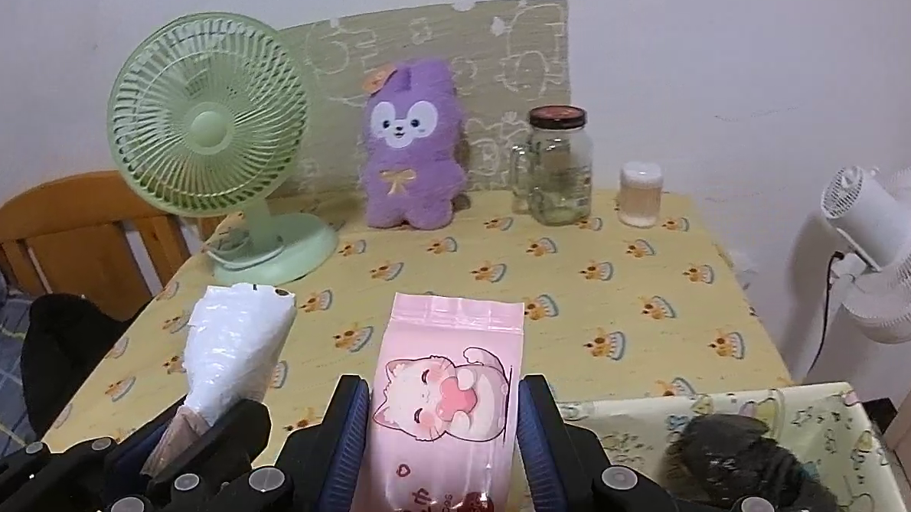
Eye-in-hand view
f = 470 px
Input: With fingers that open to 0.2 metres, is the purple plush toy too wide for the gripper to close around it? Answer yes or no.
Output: no
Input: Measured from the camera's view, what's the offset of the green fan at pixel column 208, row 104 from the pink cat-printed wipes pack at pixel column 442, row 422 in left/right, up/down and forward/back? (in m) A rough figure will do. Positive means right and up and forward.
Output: -0.22, +0.19, +0.27
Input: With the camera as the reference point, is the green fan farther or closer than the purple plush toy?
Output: closer
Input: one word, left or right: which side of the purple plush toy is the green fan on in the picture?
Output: left
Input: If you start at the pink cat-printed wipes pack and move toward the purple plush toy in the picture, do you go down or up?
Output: up
